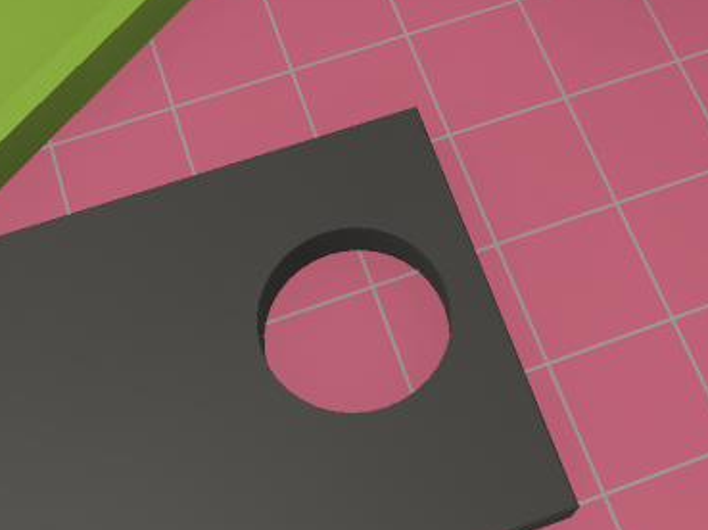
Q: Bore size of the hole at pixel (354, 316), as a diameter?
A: 0.043 metres
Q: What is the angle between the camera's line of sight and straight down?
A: 22°
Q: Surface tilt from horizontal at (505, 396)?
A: 0°
